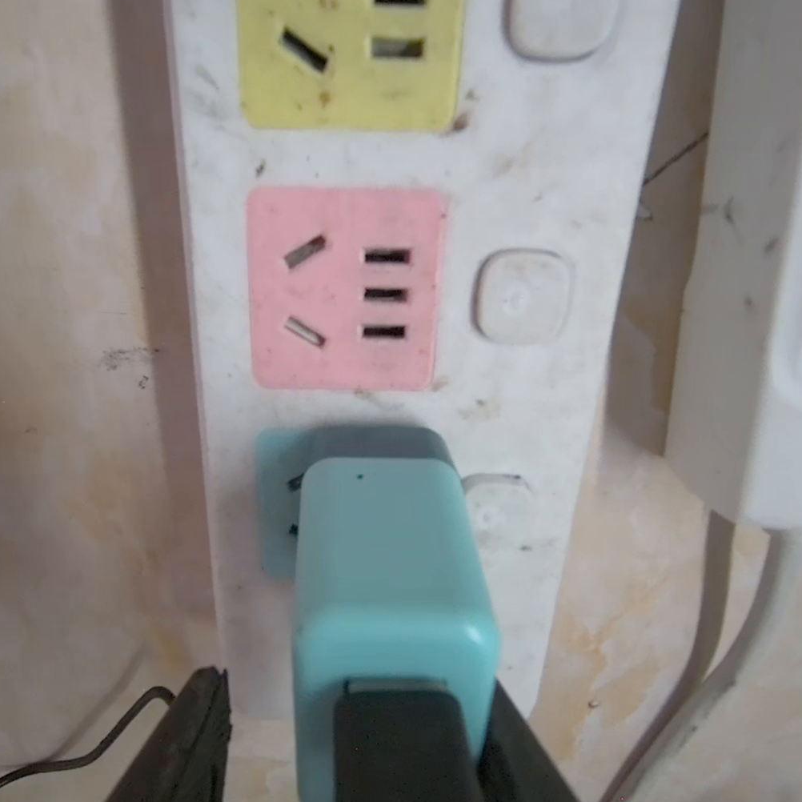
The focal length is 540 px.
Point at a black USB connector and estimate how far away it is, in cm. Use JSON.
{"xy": [395, 785], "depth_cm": 5.6}
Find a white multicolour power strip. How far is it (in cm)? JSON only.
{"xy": [538, 185], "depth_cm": 8.8}
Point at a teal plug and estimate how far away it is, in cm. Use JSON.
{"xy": [387, 569], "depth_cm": 7.1}
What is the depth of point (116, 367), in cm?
13.4
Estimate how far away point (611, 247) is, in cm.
9.2
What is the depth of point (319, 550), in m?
0.07
